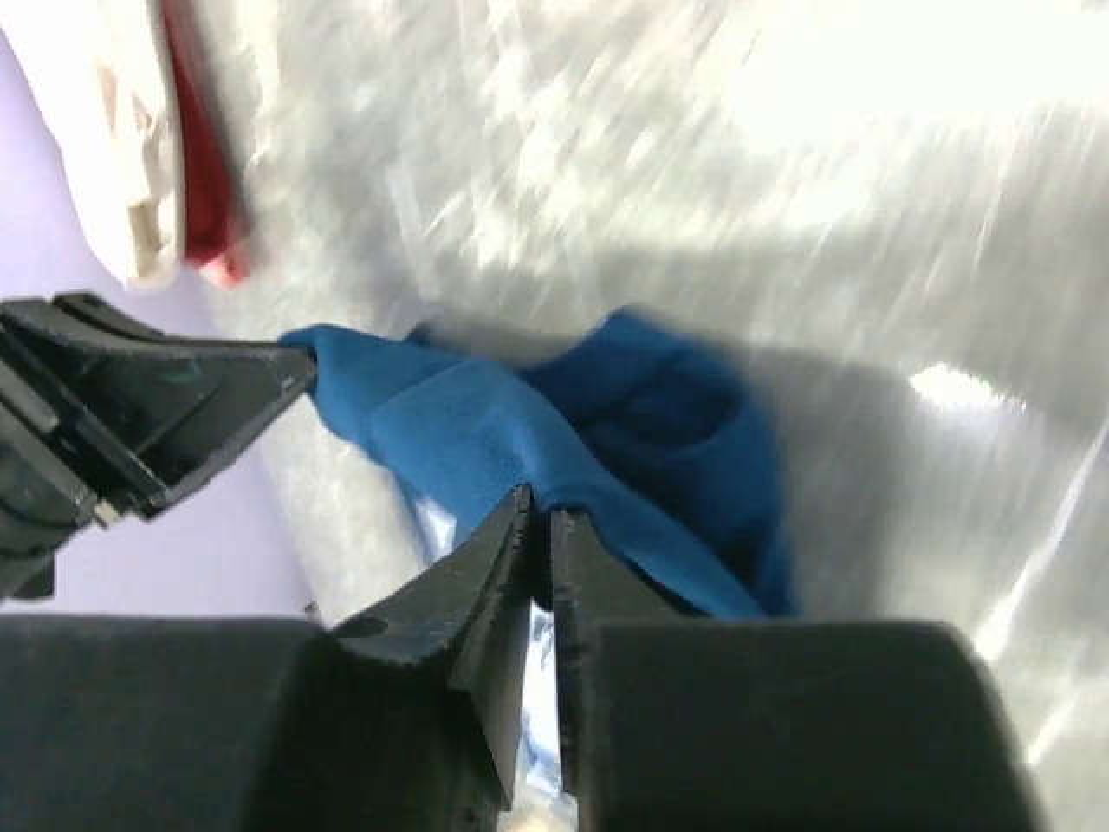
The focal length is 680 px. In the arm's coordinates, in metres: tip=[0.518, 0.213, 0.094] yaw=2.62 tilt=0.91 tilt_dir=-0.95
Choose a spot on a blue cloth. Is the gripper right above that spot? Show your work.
Blue cloth: at (633, 429)
Where the gripper would land: (741, 396)
Offset right in the image ~ -0.030 m
Offset up in the image ~ -0.022 m
Image right, in the arm's axes = (cos(yaw), sin(yaw)) = (cos(2.62), sin(2.62)) = (-0.867, 0.498)
Image up, in the arm's axes = (-sin(yaw), cos(yaw)) = (-0.498, -0.867)
Move = offset right * image right + offset up * image up = -0.030 * (-0.867, 0.498) + (-0.022) * (-0.498, -0.867) = (0.037, 0.004) m
Goal = tip + move = (0.518, 0.213) + (0.037, 0.004) = (0.555, 0.217) m
Length of the move = sqrt(0.037**2 + 0.004**2) = 0.037 m
Lined up (within 0.02 m)? 0.037 >= 0.02, so no
